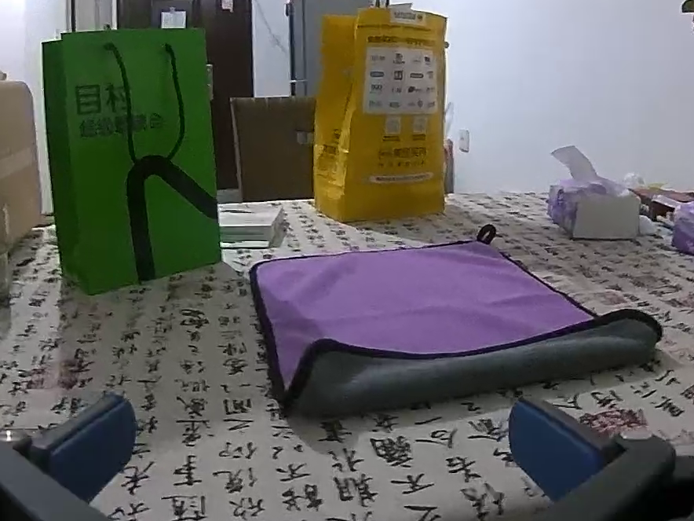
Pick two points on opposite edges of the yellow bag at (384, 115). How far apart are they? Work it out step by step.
Physical size: about 19.3 cm
Opposite edges: (315, 115), (442, 115)
Apparent size = 442 - 315 = 127 px
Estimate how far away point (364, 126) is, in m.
0.805
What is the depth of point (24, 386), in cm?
38.6
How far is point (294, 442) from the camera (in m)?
0.334
